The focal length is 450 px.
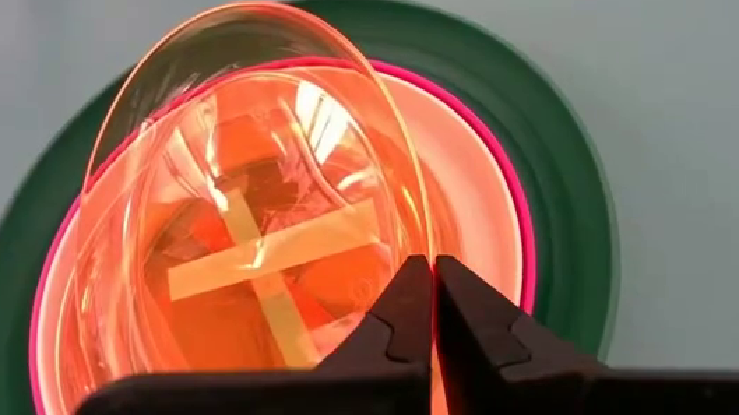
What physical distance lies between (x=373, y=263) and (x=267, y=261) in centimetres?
3.7

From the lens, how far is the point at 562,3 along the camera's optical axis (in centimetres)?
26.3

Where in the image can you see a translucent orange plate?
(271, 217)

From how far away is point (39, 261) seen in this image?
21.1 centimetres

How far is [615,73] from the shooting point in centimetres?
23.4

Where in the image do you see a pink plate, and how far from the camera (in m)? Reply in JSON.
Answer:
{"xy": [514, 232], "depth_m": 0.172}

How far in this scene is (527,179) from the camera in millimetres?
183

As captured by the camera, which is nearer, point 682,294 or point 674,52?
point 682,294

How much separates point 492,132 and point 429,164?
3.1 cm

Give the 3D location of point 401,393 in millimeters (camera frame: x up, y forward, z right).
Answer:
(-14, 35, 3)

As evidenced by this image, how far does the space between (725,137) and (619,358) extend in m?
0.121

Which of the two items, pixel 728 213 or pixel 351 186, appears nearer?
pixel 351 186

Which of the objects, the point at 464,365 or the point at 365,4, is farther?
the point at 365,4

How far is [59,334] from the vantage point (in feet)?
0.581

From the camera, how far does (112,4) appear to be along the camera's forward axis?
357 millimetres

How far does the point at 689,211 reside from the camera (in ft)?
0.634

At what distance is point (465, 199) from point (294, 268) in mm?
76

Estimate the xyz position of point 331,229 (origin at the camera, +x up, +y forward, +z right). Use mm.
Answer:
(-7, 152, -12)

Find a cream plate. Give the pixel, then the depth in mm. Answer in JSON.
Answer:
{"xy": [472, 217], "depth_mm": 181}

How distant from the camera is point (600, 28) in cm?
24.9
